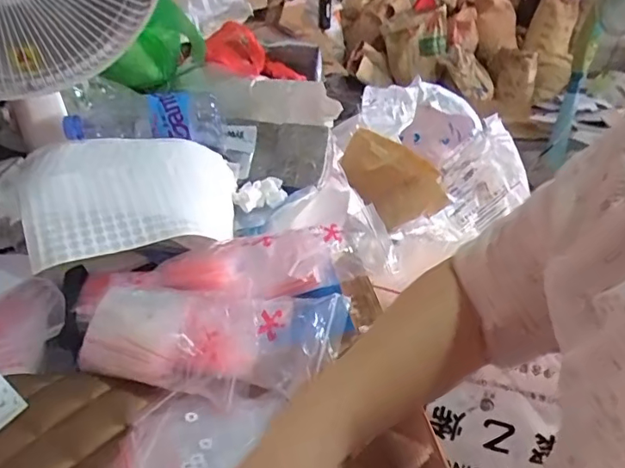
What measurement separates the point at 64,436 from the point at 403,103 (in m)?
1.401

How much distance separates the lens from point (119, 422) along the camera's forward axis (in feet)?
1.376

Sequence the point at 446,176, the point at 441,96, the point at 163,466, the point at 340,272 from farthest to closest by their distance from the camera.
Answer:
1. the point at 441,96
2. the point at 446,176
3. the point at 340,272
4. the point at 163,466

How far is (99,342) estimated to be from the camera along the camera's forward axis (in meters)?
0.452

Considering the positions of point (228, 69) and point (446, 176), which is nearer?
point (228, 69)

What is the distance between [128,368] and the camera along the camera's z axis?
0.441 metres

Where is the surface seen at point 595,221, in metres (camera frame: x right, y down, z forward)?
(0.132, -0.006, 0.239)

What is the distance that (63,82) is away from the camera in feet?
2.007

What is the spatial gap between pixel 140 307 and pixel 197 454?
0.457ft

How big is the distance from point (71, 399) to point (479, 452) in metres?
0.547

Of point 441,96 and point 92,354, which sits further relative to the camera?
point 441,96

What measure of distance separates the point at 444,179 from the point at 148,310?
1.236 meters

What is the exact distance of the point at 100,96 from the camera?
76.1 cm

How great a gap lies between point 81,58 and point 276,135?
10.16 inches

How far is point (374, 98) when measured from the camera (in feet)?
5.006

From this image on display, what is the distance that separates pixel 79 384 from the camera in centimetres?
44.3

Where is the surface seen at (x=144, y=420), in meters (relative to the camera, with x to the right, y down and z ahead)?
(-0.136, 0.151, 0.416)

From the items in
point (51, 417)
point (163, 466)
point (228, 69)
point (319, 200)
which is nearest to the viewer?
point (163, 466)

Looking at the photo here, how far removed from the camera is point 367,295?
56.0 cm

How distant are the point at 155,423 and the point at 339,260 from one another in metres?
0.237

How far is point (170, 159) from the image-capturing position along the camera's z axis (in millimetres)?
641

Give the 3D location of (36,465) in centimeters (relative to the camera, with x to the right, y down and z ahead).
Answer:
(-21.0, 17.7, 39.0)

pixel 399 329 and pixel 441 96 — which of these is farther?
pixel 441 96
